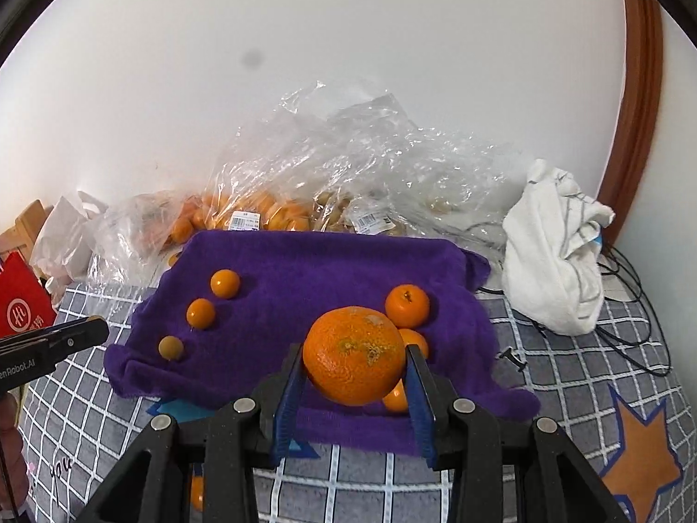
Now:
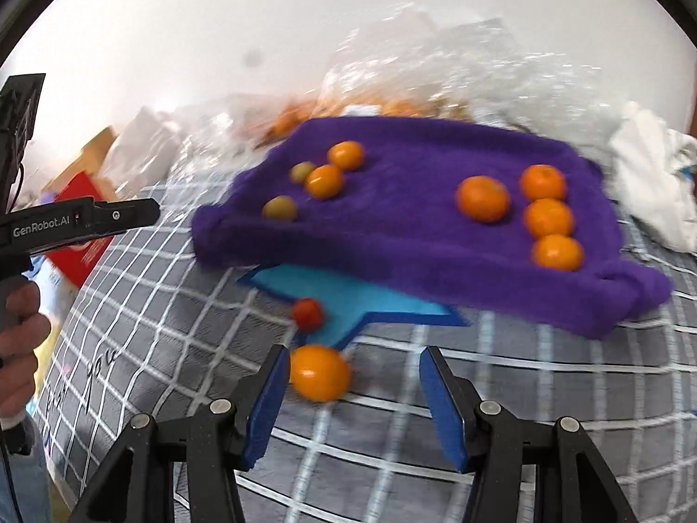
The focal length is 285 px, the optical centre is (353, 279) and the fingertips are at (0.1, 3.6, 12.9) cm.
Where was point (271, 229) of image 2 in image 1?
[164, 374]
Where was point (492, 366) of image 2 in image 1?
[337, 491]
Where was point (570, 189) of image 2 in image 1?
[439, 303]
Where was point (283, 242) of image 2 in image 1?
[174, 384]
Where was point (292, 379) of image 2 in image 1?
[192, 499]
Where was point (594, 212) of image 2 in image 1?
[458, 332]
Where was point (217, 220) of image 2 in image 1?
[123, 361]
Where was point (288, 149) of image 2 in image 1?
[177, 274]
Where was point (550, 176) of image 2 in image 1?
[413, 300]
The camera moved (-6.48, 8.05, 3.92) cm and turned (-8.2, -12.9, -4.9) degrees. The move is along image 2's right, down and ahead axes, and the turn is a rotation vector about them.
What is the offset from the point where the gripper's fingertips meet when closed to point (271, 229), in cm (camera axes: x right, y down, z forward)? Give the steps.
In image 1: (164, 374)
Lens distortion: too large to triangulate
Depth ≈ 20.5 cm
Right of the camera ≈ -6.2 cm
Down from the camera ≈ -3.7 cm
Offset = (right, down, depth) - fingertips = (-6.2, -3.7, 20.5) - (0.1, 3.6, 12.9) = (-6.3, -7.3, 7.6) cm
Between the fingers? no
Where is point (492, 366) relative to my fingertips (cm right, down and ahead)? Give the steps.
In image 1: (337, 491)
Lens distortion: too large to triangulate
Depth ≈ 15.2 cm
Right of the camera ≈ 8.4 cm
Down from the camera ≈ 5.3 cm
Offset = (right, down, depth) - fingertips = (8.4, 5.3, 15.2) - (0.1, 3.6, 12.9) = (8.3, 1.7, 2.3) cm
Between the fingers? no
